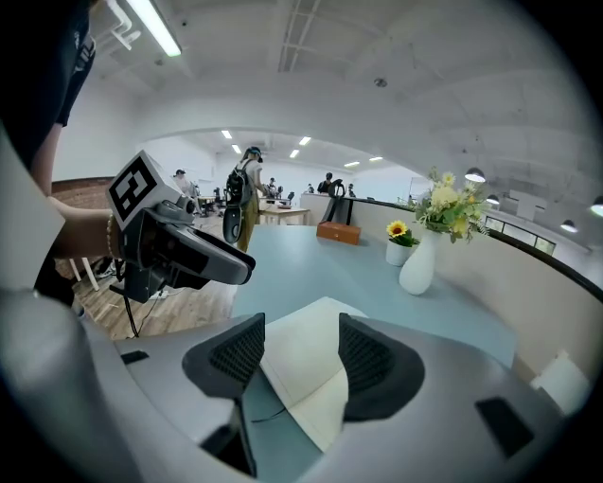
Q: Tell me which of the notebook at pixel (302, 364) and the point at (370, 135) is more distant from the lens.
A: The point at (370, 135).
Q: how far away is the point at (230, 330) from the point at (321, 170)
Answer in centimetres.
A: 586.6 centimetres.
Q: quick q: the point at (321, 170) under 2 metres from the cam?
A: No.
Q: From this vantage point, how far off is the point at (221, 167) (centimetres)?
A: 503.6 centimetres.
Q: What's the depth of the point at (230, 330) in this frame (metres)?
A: 0.066 metres.
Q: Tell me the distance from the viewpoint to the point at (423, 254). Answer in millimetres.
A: 337 millimetres.
